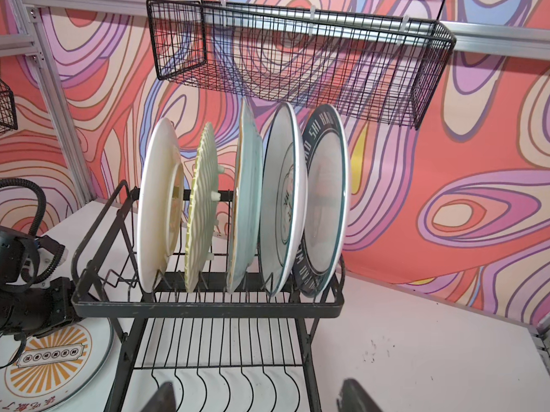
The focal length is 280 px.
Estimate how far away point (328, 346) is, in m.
0.517
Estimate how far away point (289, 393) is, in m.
0.432
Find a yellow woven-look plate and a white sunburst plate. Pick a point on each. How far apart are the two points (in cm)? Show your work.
Yellow woven-look plate: pixel (202, 203), depth ≈ 24.9 cm
White sunburst plate: pixel (54, 366), depth ≈ 46.7 cm
Difference across the image ≈ 36.5 cm
Depth difference = 46.7 - 24.9 = 21.8 cm
Distance = √(difference across the image² + depth difference²) = √(36.5² + 21.8²) = 42.5 cm
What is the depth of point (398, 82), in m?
0.471
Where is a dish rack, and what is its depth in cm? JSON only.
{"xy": [208, 307], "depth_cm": 27.0}
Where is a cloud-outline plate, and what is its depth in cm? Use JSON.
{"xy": [281, 203], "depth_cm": 34.5}
